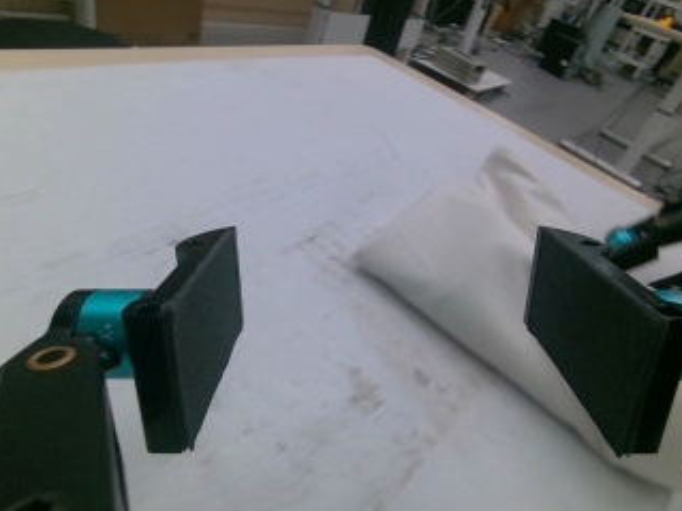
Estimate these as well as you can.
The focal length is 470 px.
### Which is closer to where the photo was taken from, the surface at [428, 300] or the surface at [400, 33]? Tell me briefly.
Going with the surface at [428, 300].

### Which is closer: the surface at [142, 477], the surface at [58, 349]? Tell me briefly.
The surface at [58, 349], it seems.

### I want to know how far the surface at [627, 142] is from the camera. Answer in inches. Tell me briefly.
Approximately 120.1 in.

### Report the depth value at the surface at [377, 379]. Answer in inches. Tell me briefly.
It's roughly 8.1 in from the lens.

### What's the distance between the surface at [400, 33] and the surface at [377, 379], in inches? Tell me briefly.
My estimate is 54.4 in.

